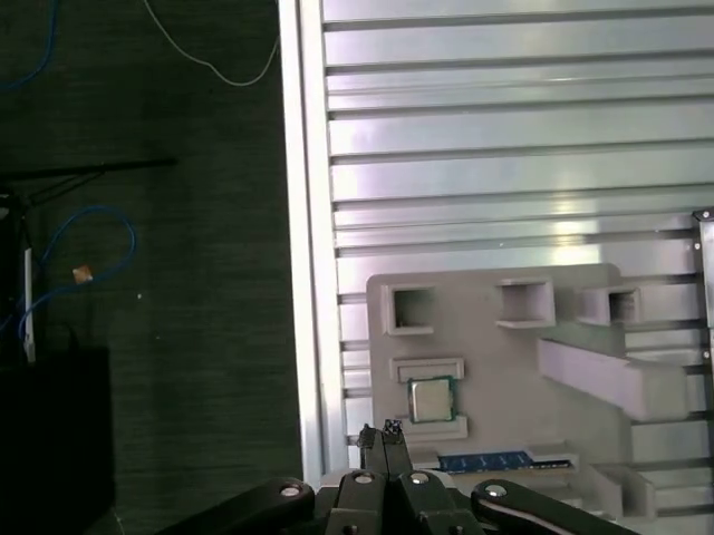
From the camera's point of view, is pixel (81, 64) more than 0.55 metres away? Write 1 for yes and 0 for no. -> 1
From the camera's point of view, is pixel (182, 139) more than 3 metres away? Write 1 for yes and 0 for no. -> 0
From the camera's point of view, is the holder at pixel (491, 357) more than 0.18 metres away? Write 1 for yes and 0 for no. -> 1
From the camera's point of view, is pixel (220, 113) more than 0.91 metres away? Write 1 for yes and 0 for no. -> 1
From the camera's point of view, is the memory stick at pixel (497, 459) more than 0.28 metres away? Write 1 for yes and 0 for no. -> 1
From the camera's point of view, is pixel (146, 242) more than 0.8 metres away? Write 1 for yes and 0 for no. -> 1
